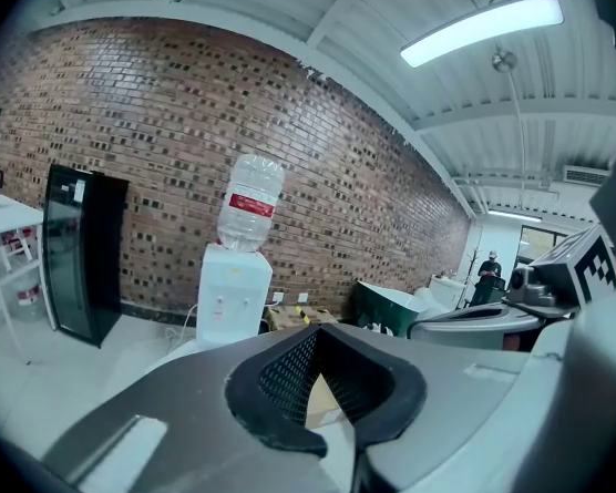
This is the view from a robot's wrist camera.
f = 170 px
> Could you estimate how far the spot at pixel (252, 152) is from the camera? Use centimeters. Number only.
104.4
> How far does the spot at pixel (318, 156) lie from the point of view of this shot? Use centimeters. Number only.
125.4
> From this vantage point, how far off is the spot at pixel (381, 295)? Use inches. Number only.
52.7
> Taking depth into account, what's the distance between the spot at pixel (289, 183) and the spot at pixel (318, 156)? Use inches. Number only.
13.4
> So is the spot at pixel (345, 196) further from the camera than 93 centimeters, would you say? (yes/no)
yes
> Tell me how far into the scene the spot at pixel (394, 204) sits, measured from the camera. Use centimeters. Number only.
177.4
